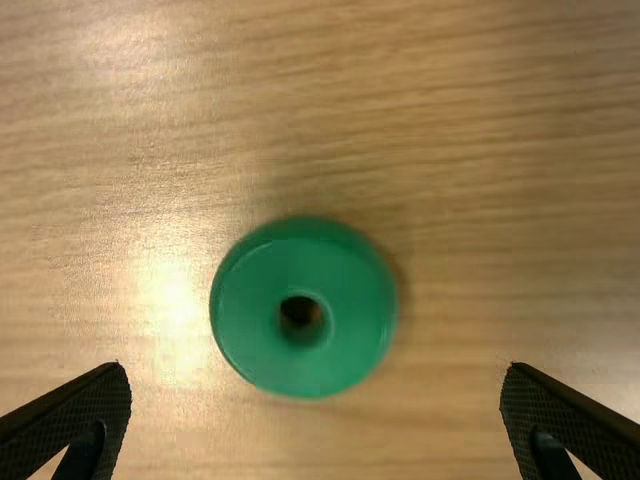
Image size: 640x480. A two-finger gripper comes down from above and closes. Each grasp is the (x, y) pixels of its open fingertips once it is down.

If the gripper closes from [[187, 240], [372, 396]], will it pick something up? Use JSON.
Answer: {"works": true}

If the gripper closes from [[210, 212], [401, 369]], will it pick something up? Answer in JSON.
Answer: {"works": true}

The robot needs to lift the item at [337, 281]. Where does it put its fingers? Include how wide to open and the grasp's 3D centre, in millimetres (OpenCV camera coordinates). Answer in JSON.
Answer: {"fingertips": [[188, 272], [420, 328]], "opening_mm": 79, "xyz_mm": [-3, 19, 128]}

